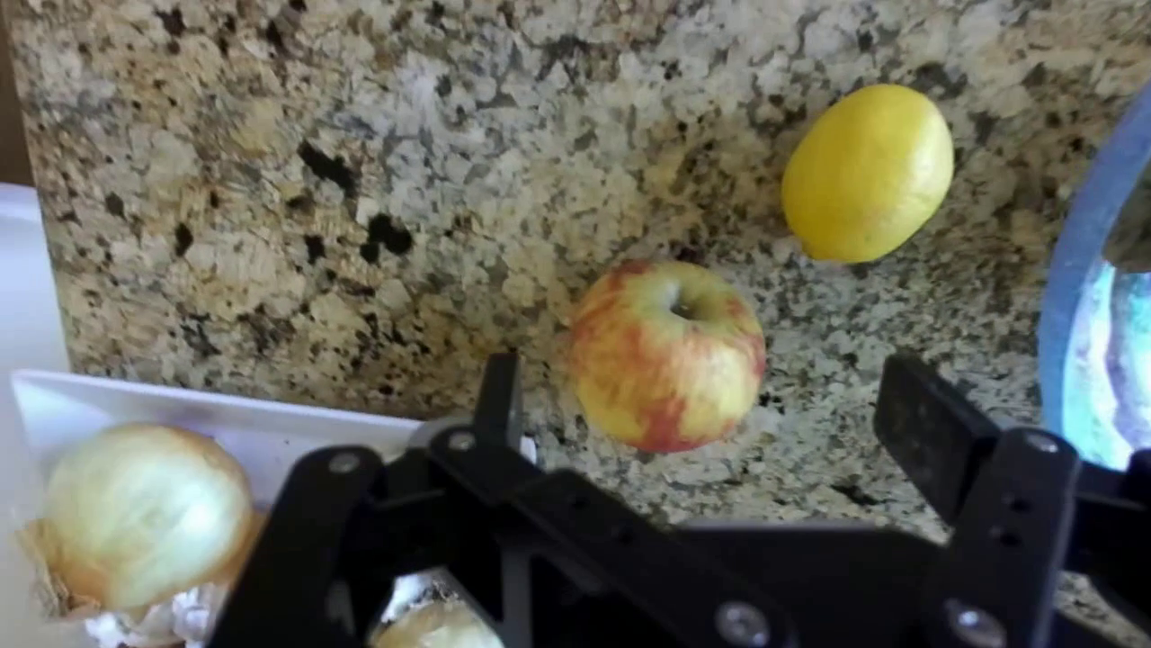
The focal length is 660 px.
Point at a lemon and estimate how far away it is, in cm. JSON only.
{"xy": [868, 172], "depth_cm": 24.0}
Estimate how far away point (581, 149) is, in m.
0.297
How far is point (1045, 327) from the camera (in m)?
0.213
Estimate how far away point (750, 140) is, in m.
0.289
